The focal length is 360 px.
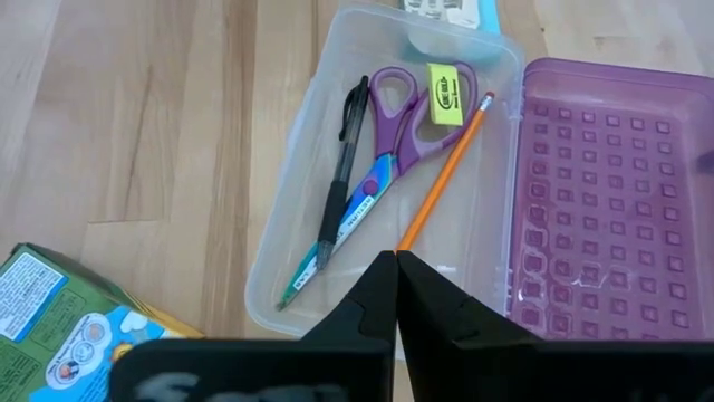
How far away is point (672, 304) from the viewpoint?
224 mm

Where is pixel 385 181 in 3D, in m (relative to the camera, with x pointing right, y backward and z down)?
(0.017, -0.228, -0.014)

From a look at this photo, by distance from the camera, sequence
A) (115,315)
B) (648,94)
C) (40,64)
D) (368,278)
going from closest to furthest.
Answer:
(368,278)
(115,315)
(40,64)
(648,94)

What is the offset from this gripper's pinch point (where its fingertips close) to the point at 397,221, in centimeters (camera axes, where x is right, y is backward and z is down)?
(1.4, -11.8, -0.7)

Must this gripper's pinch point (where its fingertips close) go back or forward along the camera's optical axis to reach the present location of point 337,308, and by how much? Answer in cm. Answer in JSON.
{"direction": "back", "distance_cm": 3.9}

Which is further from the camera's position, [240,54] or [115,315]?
[240,54]

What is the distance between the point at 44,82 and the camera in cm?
23.7

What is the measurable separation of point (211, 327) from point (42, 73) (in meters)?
0.206

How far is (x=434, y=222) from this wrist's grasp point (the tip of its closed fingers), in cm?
12.5

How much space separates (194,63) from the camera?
0.833ft

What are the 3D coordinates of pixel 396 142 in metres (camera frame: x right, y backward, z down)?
(0.025, -0.241, -0.040)

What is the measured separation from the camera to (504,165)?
0.244 m

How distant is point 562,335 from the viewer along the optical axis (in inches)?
8.33

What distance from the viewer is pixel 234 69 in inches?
10.06

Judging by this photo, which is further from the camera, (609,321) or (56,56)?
(56,56)

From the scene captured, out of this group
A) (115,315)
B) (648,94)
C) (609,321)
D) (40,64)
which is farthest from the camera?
(648,94)

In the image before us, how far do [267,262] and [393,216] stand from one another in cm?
8.2

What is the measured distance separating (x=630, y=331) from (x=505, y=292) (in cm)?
8.0

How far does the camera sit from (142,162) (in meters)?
0.226

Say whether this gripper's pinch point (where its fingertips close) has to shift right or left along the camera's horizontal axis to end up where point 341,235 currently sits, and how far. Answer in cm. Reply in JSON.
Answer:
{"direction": "left", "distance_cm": 2.1}

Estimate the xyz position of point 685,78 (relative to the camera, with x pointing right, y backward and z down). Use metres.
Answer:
(0.236, -0.259, -0.090)

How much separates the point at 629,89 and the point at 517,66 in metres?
0.091

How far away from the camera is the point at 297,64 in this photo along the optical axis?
0.262 meters

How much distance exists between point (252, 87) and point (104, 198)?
0.383 feet

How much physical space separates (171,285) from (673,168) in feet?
1.129

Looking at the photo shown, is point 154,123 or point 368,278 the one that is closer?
point 368,278

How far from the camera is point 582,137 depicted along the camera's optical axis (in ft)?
0.861
